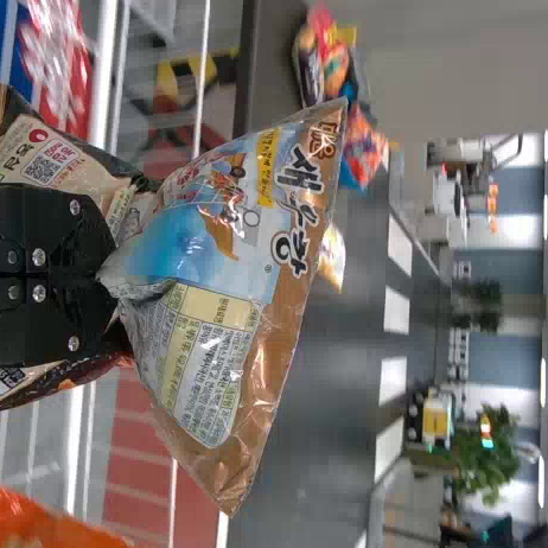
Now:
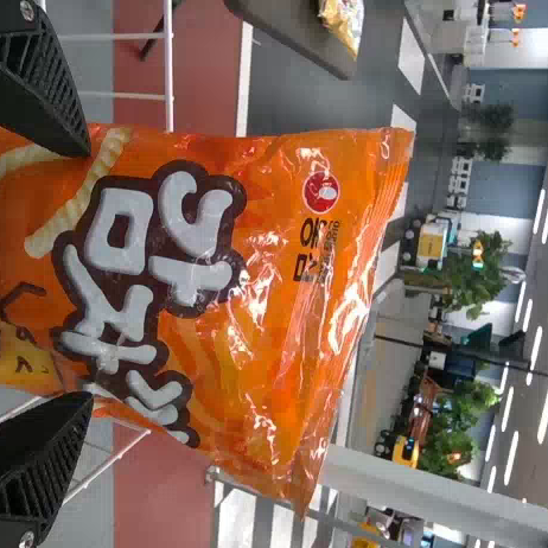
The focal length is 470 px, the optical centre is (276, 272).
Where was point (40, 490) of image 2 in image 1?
on the gripper
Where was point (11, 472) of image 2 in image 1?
on the gripper
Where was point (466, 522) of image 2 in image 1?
out of view
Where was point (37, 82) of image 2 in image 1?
moved
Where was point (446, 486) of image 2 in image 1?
out of view
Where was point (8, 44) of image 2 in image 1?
on the gripper
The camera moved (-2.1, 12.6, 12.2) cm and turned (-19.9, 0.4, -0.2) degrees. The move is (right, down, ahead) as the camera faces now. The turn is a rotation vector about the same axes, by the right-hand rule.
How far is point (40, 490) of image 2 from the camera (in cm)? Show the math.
In image 1: it moves with the camera, so can't triangulate
Estimated depth ≈ 11.2 cm
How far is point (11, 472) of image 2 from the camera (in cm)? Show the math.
In image 1: it moves with the camera, so can't triangulate
Estimated depth ≈ 10.1 cm
